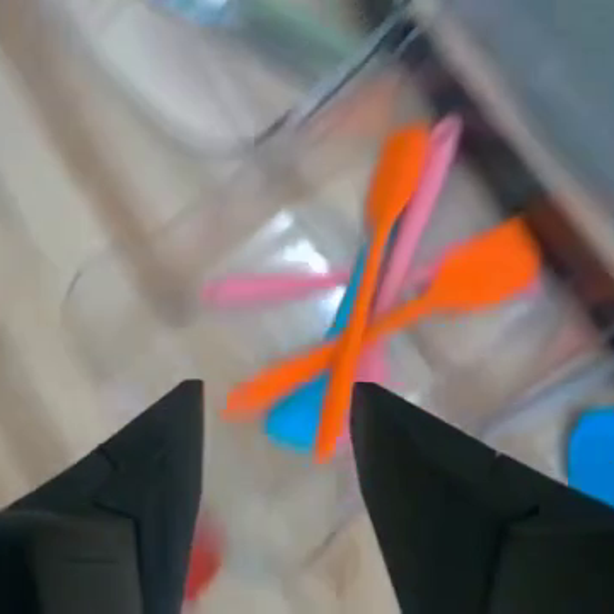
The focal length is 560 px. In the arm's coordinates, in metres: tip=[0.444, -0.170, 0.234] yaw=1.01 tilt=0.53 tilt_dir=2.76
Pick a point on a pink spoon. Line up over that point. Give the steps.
Pink spoon: at (268, 283)
Spot straight below the gripper: (286, 403)
Offset right in the picture ≈ -0.011 m
Offset up in the picture ≈ 0.074 m
Picture right, in the arm's axes = (cos(yaw), sin(yaw)) = (cos(1.01), sin(1.01)) = (0.532, 0.847)
Picture up, in the arm's axes = (-sin(yaw), cos(yaw)) = (-0.847, 0.532)
Move = offset right · picture right + offset up · picture up = -0.011 · (0.532, 0.847) + 0.074 · (-0.847, 0.532) = (-0.069, 0.030) m
Goal = tip + move = (0.444, -0.170) + (-0.069, 0.030) = (0.375, -0.140) m
Distance to move = √((-0.069)² + 0.030²) = 0.075 m
Lined up to begin with (within 0.02 m)? 0.075 ≥ 0.02, so no
